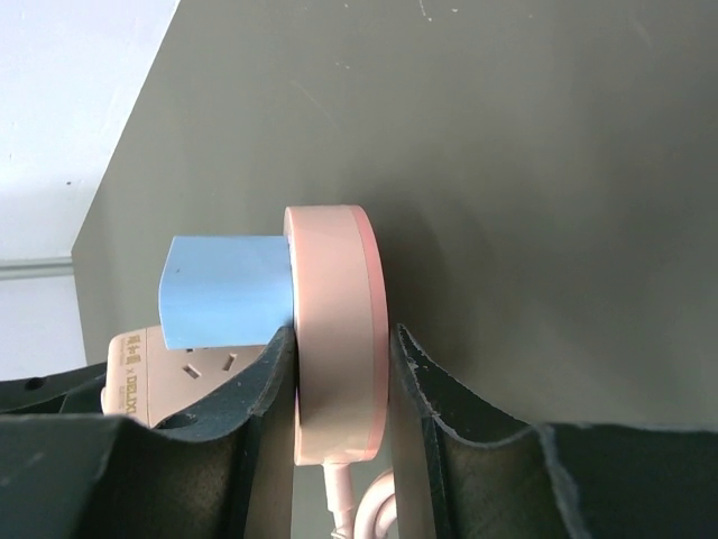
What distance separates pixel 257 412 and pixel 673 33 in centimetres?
14.3

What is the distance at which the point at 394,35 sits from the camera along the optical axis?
0.192m

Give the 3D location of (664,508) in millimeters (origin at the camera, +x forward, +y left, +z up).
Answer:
(30, -21, -16)

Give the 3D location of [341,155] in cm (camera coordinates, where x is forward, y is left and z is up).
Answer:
(22.4, 0.9, 6.0)

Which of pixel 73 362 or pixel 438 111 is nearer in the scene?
pixel 438 111

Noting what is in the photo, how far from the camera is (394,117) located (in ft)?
0.642

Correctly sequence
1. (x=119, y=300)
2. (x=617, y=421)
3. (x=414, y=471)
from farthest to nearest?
(x=119, y=300), (x=617, y=421), (x=414, y=471)

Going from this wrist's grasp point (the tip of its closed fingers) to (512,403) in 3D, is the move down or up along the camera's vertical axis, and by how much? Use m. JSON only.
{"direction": "down", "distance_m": 0.028}

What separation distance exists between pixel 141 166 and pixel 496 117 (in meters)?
0.419

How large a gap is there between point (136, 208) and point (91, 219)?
0.246 m

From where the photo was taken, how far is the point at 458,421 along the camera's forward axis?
72 millimetres

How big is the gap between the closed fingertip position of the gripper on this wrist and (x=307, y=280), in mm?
25

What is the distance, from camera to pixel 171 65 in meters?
0.384

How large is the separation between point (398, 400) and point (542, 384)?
0.074 m

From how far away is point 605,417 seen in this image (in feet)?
0.452

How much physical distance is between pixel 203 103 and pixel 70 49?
150 millimetres

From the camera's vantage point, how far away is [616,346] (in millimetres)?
134

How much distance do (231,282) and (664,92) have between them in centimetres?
14.0

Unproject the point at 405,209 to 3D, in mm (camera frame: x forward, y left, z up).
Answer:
(194, -21, 28)

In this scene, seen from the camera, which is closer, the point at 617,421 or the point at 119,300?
the point at 617,421

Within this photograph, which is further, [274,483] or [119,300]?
[119,300]

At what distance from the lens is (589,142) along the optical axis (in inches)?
5.35

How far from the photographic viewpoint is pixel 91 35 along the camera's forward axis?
14.58 inches

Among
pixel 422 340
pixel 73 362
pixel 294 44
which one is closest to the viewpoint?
pixel 422 340

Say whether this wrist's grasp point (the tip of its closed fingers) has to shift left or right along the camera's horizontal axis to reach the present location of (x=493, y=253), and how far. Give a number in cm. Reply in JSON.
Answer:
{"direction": "right", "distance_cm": 5.4}

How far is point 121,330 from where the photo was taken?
0.580m

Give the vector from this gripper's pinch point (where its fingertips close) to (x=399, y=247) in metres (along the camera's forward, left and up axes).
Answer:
(0.049, -0.022, 0.032)
